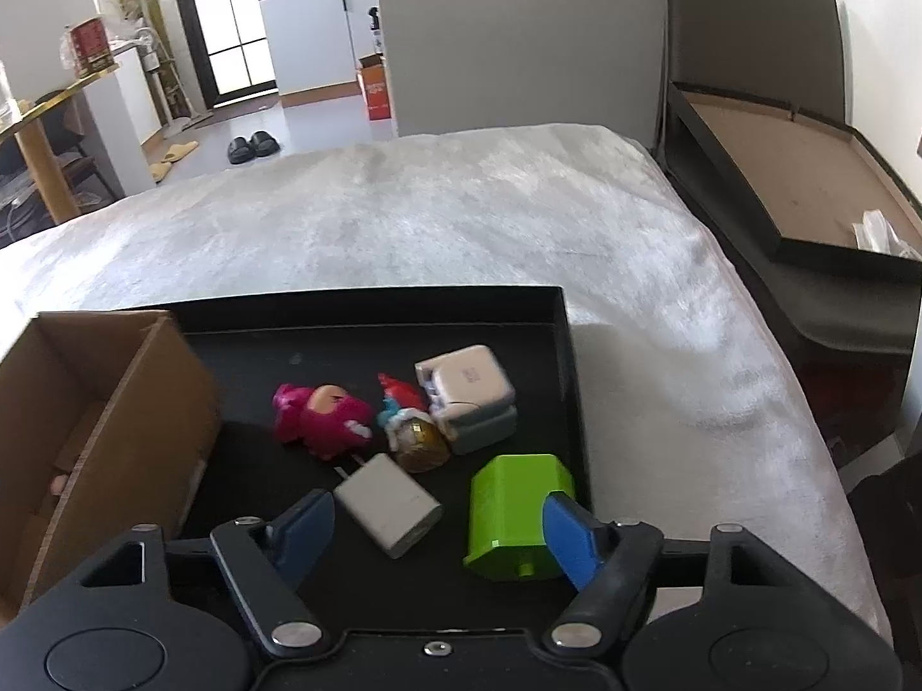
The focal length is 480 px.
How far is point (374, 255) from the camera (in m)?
0.418
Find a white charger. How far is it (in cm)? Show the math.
Location: (387, 503)
Endpoints: (362, 527), (413, 480)
Size in the image = √((413 - 362)² + (527 - 480)²) = 69 px
Actual size ≈ 3.5 cm
Distance from the camera = focal length × actual size / size in the image = 480 × 3.5 / 69 = 24.3 cm
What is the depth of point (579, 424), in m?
0.238
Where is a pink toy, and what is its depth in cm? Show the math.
Location: (324, 416)
Endpoints: (321, 458), (323, 385)
Size in the image = √((323 - 321)² + (458 - 385)²) = 73 px
Actual size ≈ 4.1 cm
Distance from the camera = focal length × actual size / size in the image = 480 × 4.1 / 73 = 27.0 cm
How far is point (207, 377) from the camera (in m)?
0.264
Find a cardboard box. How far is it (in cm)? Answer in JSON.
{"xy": [76, 382], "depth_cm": 29.3}
